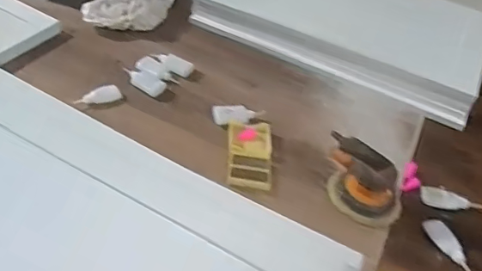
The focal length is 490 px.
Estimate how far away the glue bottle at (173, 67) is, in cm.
108.0
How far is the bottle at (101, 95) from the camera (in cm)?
97.3
